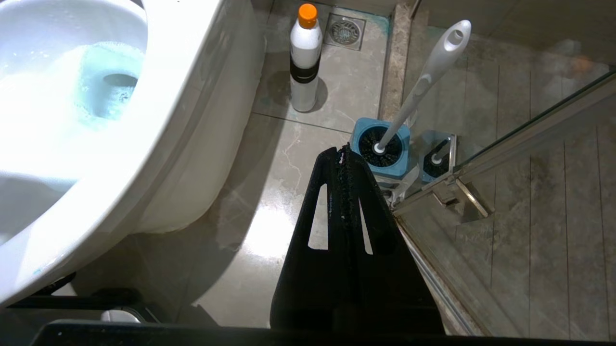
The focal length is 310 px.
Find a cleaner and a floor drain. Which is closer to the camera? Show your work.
Cleaner: pixel (306, 35), depth ≈ 52.8 cm
Floor drain: pixel (345, 27), depth ≈ 81.3 cm
Depths: 52.8 < 81.3
Closer: cleaner
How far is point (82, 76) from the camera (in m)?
0.475
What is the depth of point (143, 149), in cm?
29.0
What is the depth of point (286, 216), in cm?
68.1
